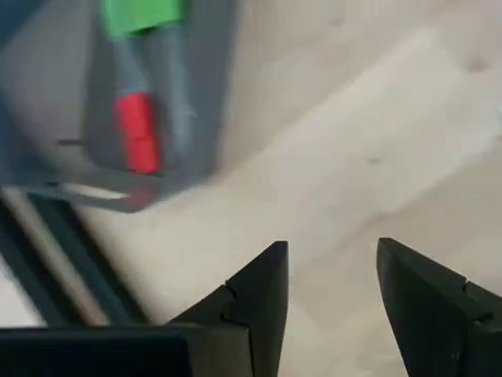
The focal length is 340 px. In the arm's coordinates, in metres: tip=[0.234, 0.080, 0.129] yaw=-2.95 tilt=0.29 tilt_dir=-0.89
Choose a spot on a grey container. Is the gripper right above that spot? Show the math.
Grey container: pixel (23, 115)
Going straight down, the gripper lands at: (339, 200)
Gap right in the picture ≈ -0.268 m
Gap up in the picture ≈ 0.069 m
Picture right, in the arm's axes = (cos(yaw), sin(yaw)) = (cos(-2.95), sin(-2.95)) = (-0.982, -0.190)
Picture up, in the arm's axes = (-sin(yaw), cos(yaw)) = (0.190, -0.982)
Move = gap right · picture right + gap up · picture up = -0.268 · (-0.982, -0.190) + 0.069 · (0.190, -0.982) = (0.276, -0.017) m
New position = tip + move = (0.234, 0.080) + (0.276, -0.017) = (0.510, 0.063) m
Distance to move = √(0.276² + (-0.017)²) = 0.277 m
Lined up (within 0.02 m)? 0.277 ≥ 0.02, so no
